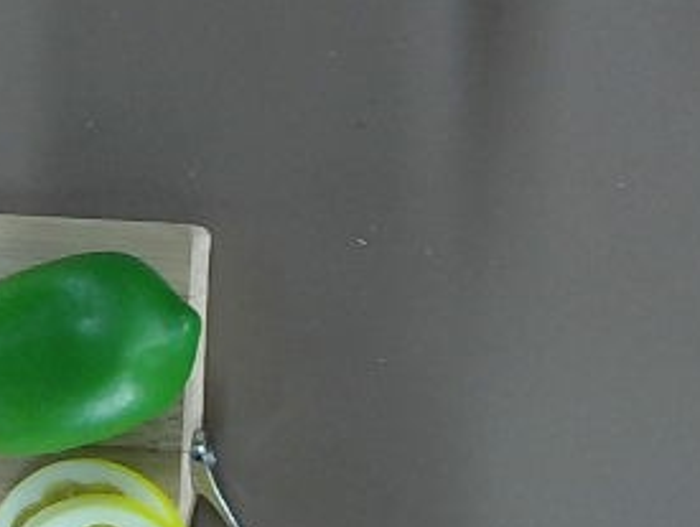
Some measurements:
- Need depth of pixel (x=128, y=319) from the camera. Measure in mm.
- Looks like 299 millimeters.
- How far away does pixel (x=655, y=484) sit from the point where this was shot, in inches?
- Approximately 13.2 inches.
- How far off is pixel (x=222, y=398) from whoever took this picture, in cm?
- Depth: 35.3 centimeters.
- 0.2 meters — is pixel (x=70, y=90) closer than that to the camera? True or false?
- False
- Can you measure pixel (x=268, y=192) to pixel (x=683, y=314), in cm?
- About 12.6 centimeters, straight-line.
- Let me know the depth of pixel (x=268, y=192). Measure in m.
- I'd estimate 0.350 meters.
